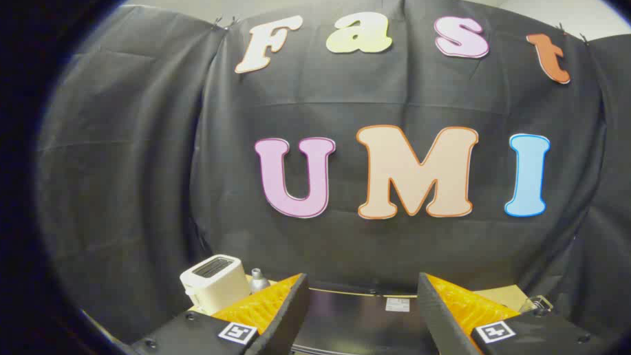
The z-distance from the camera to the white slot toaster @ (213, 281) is 52.1 cm.
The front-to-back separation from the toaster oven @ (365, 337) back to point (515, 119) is 18.2 cm.
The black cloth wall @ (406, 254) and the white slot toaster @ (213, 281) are 60.3 cm apart.
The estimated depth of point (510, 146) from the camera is 49.2 cm.
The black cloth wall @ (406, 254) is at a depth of 64.8 cm.
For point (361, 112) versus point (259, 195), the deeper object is point (259, 195).
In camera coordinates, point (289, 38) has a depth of 71.4 cm.
